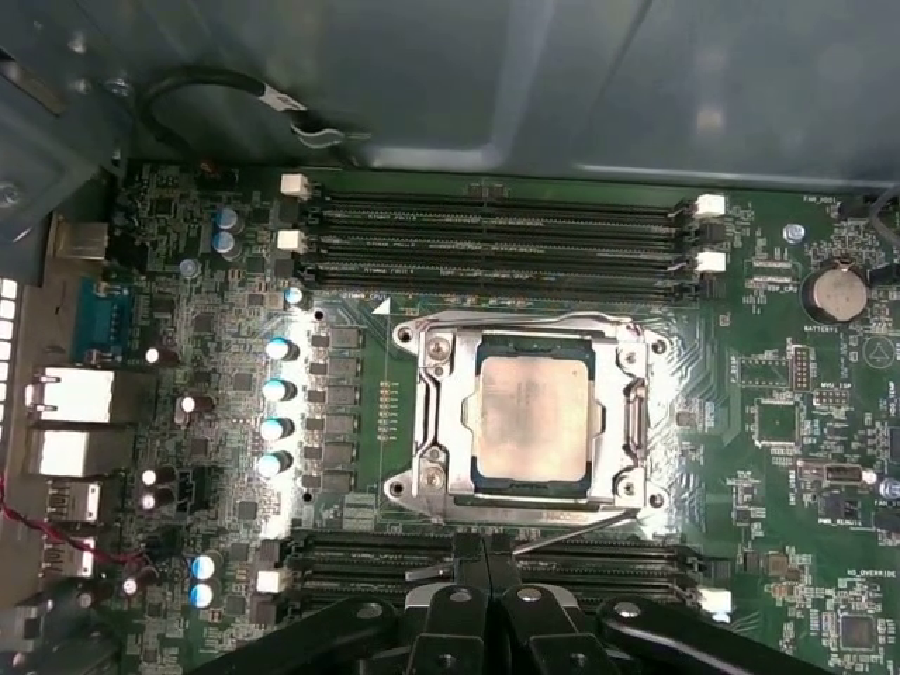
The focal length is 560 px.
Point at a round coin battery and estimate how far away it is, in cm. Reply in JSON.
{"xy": [833, 294], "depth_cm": 20.3}
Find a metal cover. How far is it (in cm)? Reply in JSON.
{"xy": [640, 423], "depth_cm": 19.8}
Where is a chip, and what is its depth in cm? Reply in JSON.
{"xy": [533, 416], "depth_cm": 19.6}
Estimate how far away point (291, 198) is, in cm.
19.6
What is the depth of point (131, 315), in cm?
20.5
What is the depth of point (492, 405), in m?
0.20
